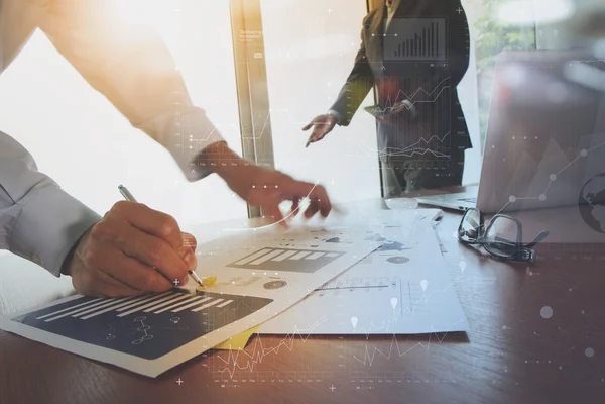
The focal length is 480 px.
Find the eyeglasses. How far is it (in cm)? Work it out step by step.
Location: (497, 235)
Endpoints: (460, 222), (534, 253)
Size in the image = √((534 − 460)² + (253 − 222)²) = 80 px
True size ≈ 9.6 cm
Depth = focal length × true size ÷ size in the image = 480 × 9.6 ÷ 80 = 57.6 cm
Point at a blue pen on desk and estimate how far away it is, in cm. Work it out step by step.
Location: (132, 199)
Endpoints: (119, 186), (203, 286)
Size in the image = √((203 − 119)² + (286 − 186)²) = 131 px
True size ≈ 13.2 cm
Depth = focal length × true size ÷ size in the image = 480 × 13.2 ÷ 131 = 48.4 cm
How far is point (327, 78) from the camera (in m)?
0.547
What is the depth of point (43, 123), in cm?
49.9
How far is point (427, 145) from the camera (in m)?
0.668
